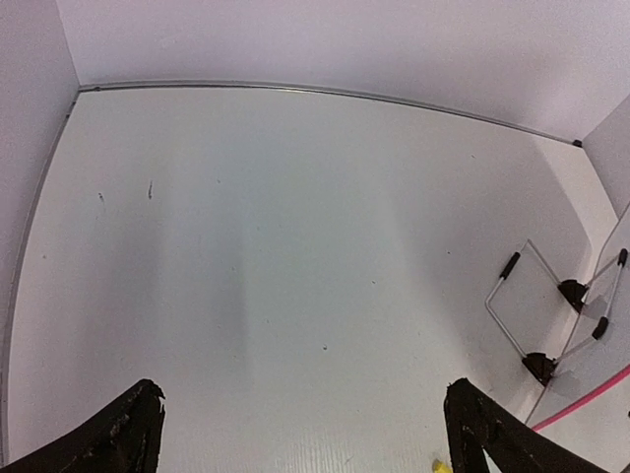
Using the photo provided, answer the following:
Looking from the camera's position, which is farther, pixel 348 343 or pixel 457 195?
pixel 457 195

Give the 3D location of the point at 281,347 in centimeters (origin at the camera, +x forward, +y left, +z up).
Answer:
(31.6, 2.5, -11.5)

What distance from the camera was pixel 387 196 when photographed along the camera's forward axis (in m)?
0.427

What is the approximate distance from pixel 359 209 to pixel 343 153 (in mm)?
90

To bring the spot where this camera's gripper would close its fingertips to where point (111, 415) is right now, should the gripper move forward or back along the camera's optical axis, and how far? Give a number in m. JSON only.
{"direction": "back", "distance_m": 0.026}

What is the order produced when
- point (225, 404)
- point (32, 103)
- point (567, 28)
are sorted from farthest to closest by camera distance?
point (567, 28)
point (32, 103)
point (225, 404)

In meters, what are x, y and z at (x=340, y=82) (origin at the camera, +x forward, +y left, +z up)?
(0.526, -0.057, 0.249)

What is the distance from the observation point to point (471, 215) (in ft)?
1.456

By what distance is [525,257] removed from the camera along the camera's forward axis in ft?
1.416

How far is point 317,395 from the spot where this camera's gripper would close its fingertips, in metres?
0.233

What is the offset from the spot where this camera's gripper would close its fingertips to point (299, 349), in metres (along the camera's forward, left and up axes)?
(0.225, 0.007, -0.066)

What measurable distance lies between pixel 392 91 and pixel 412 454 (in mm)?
550

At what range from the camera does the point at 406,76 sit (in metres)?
0.521

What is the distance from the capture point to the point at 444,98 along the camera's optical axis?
563 mm

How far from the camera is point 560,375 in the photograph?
11.99 inches

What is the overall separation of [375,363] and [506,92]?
0.569 metres

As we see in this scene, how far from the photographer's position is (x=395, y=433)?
0.292 metres

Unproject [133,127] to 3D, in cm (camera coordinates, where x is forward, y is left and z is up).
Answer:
(40.5, 23.8, 14.1)

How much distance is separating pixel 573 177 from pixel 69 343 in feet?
2.998

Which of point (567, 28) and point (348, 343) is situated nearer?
point (348, 343)

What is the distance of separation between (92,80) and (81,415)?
0.500 meters

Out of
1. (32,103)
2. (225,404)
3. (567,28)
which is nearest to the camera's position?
(225,404)

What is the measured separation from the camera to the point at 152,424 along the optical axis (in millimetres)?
84

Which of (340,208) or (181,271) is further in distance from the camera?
(340,208)

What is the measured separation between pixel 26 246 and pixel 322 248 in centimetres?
36.0

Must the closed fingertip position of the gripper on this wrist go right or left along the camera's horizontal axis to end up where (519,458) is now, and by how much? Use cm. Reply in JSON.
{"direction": "right", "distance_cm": 4.7}

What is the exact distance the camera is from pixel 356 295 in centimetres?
35.6
